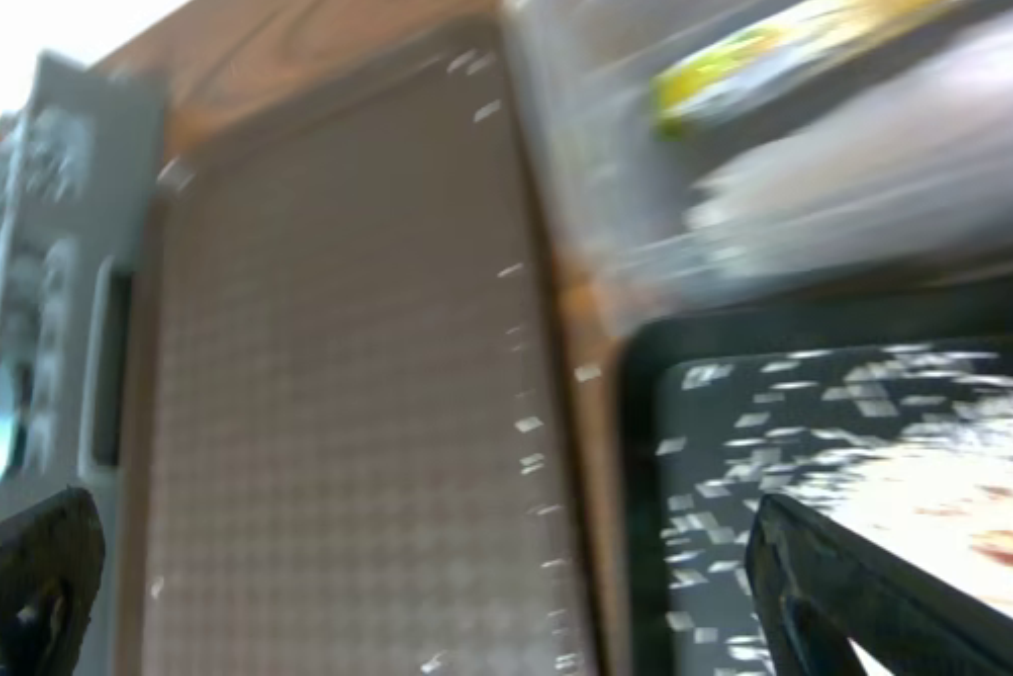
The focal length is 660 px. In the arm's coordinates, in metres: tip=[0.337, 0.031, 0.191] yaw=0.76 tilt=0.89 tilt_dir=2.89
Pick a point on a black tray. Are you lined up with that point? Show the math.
Black tray: pixel (995, 314)
Spot straight below the gripper: (695, 522)
Error right in the picture ≈ 0.102 m
Error up in the picture ≈ 0.067 m
Picture right, in the arm's axes = (cos(yaw), sin(yaw)) = (cos(0.76), sin(0.76)) = (0.725, 0.689)
Picture up, in the arm's axes = (-sin(yaw), cos(yaw)) = (-0.689, 0.725)
Move = error right × picture right + error up × picture up = 0.102 × (0.725, 0.689) + 0.067 × (-0.689, 0.725) = (0.028, 0.119) m
Goal = tip + move = (0.337, 0.031) + (0.028, 0.119) = (0.365, 0.150) m
Length of the move = √(0.028² + 0.119²) = 0.122 m
Lined up (within 0.02 m)? 0.122 ≥ 0.02, so no
